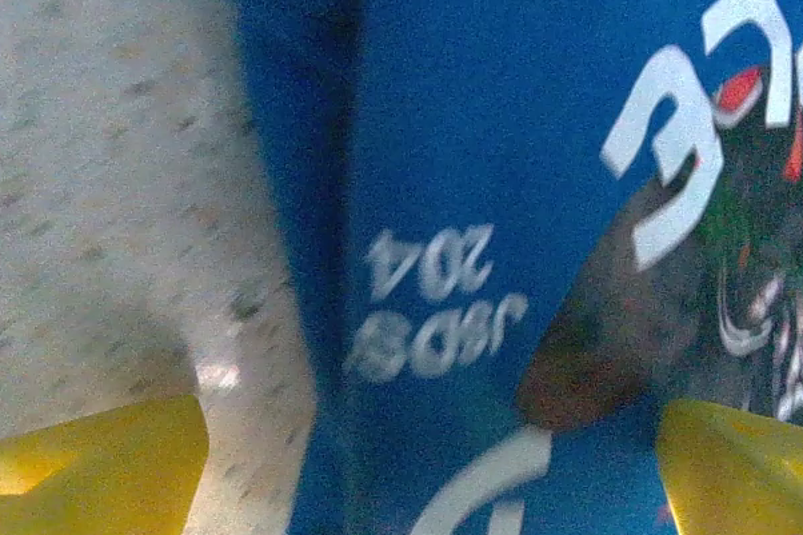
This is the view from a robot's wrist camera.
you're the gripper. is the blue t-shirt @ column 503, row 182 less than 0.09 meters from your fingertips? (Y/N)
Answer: Y
